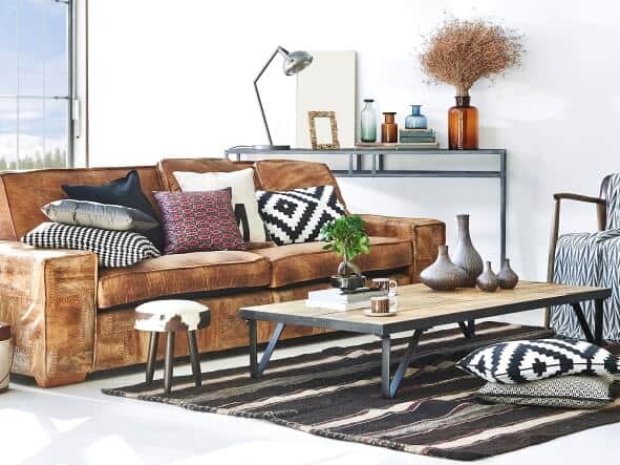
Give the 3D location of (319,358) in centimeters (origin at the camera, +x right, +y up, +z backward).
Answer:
(4, -53, -505)

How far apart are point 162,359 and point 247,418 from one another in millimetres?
1047

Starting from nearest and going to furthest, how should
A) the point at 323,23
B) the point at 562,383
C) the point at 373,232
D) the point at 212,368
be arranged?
the point at 562,383, the point at 212,368, the point at 373,232, the point at 323,23

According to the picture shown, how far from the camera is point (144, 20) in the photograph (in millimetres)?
7589

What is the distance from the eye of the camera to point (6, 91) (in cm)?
664

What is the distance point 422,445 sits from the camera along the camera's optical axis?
3526 millimetres

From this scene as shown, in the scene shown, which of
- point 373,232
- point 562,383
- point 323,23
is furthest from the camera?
point 323,23

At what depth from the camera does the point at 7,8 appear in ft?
21.7

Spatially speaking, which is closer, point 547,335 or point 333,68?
point 547,335

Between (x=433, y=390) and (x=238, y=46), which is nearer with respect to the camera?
(x=433, y=390)

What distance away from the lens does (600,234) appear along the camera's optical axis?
229 inches

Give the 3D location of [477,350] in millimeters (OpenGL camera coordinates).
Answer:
(661, -463, -4671)

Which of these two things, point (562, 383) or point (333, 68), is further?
point (333, 68)

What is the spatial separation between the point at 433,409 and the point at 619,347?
158 centimetres

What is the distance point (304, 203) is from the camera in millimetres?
6025

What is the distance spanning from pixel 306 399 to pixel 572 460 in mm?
1130

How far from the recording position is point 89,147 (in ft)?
25.0

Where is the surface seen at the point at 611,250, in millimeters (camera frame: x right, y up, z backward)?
(1434, -85, -5612)

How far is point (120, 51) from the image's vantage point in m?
7.61

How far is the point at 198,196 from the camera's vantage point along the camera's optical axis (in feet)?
18.2

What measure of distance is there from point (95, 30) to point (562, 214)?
3145 millimetres

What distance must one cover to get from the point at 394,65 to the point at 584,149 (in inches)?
49.1

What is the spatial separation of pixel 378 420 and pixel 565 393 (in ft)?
2.25
